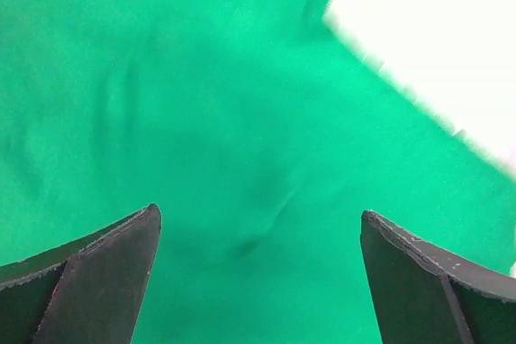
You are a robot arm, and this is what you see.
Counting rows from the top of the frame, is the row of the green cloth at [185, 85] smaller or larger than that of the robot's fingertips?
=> smaller
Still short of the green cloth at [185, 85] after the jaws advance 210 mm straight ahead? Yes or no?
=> no
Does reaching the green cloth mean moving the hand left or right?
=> left
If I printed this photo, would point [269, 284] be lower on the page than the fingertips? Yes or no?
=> yes
